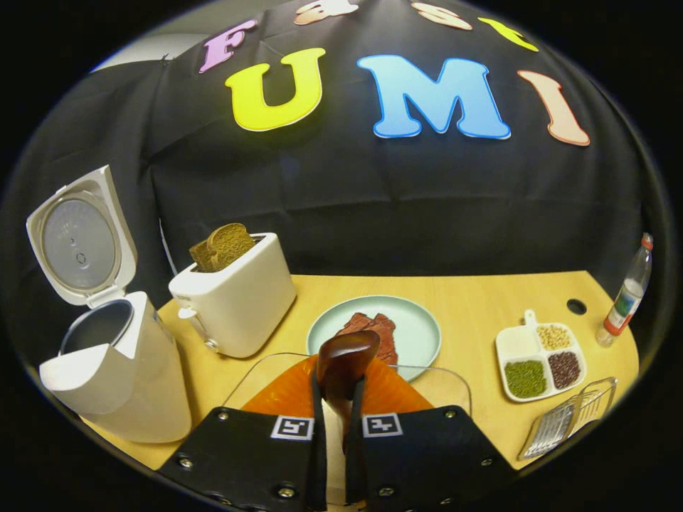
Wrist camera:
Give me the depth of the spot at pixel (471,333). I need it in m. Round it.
Approx. 0.31 m.
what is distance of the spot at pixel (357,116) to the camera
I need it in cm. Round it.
Approx. 46 cm.
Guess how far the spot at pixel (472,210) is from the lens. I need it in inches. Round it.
Approx. 19 in.
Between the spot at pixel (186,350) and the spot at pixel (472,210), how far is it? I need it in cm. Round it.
Approx. 73 cm.
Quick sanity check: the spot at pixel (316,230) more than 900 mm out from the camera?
No.
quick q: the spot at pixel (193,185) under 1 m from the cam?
Yes.
